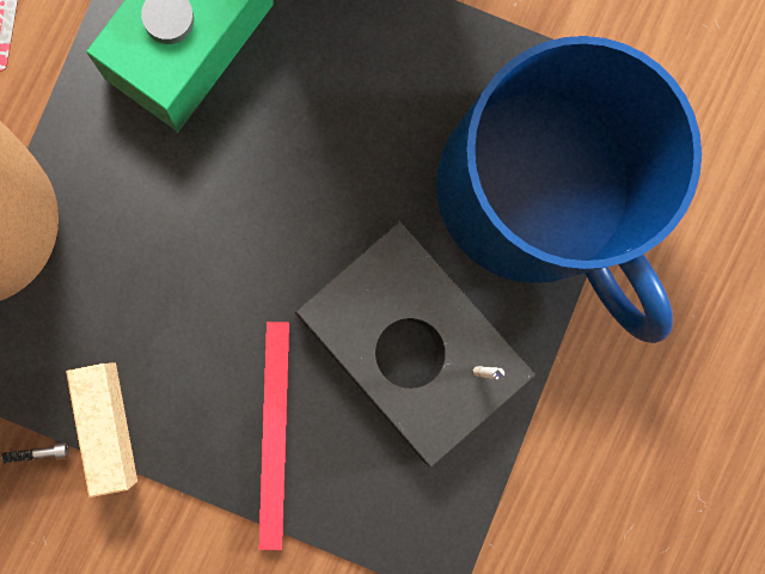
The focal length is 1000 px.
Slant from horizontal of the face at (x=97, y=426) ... 0 degrees
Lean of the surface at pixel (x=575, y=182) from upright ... 90 degrees
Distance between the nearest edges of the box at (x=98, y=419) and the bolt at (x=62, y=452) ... 0.011m
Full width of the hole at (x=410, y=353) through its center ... 0.030m
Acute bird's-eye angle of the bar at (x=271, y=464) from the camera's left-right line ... 88 degrees
